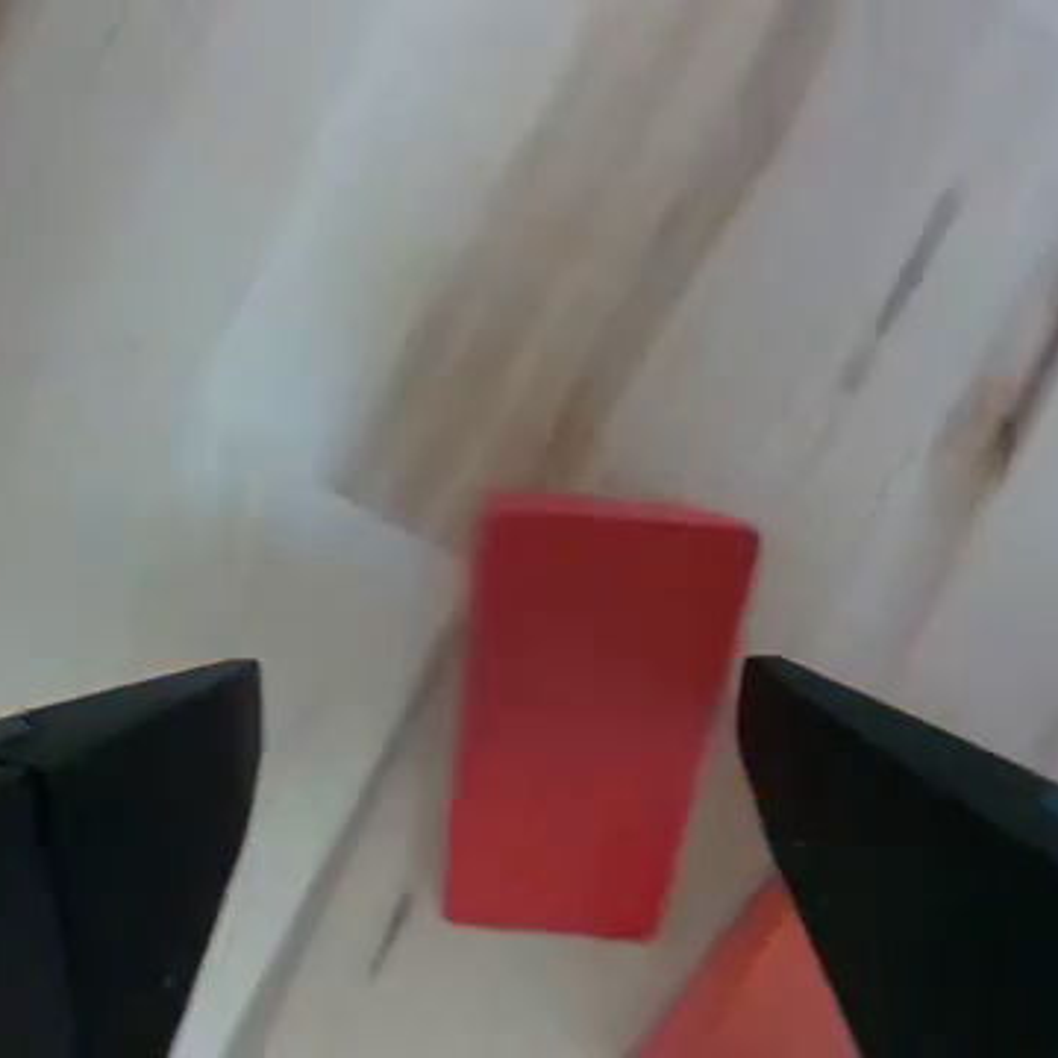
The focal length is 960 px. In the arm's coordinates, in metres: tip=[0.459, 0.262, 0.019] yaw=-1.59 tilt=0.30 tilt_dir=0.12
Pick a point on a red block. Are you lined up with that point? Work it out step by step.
Red block: pixel (612, 583)
Spot straight below the gripper: (503, 704)
Error right in the image ≈ 0.011 m
Error up in the image ≈ 0.015 m
Image right, in the arm's axes = (cos(yaw), sin(yaw)) = (cos(-1.59), sin(-1.59)) = (-0.019, -1.000)
Image up, in the arm's axes = (-sin(yaw), cos(yaw)) = (1.000, -0.019)
Move = error right × image right + error up × image up = 0.011 × (-0.019, -1.000) + 0.015 × (1.000, -0.019) = (0.015, -0.011) m
Goal = tip + move = (0.459, 0.262) + (0.015, -0.011) = (0.474, 0.251) m
Length of the move = √(0.015² + (-0.011)²) = 0.019 m
Lined up (within 0.02 m)? 0.019 < 0.02, so yes
